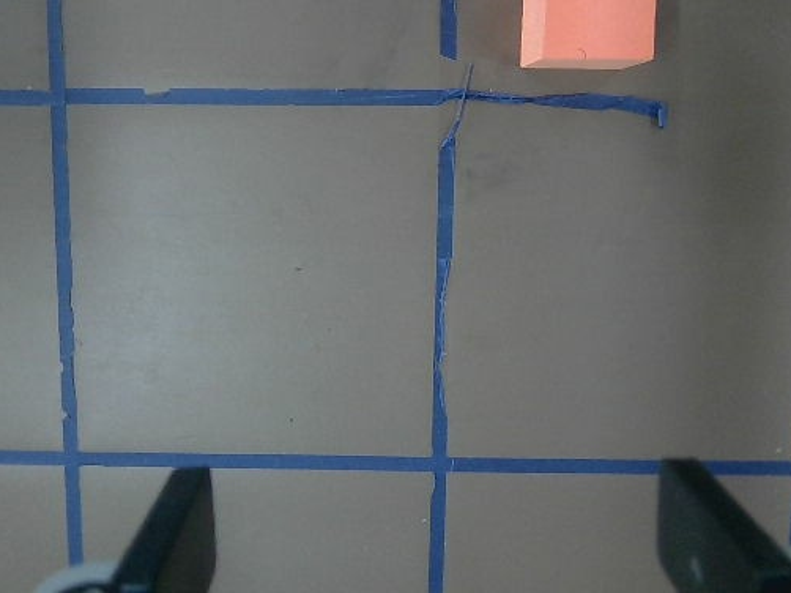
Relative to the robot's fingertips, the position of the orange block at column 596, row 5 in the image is higher.
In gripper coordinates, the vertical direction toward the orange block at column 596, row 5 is up.
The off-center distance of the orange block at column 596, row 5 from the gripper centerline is 10 cm to the right.
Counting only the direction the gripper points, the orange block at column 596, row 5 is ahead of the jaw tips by 25 cm.
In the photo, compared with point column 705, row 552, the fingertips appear higher.
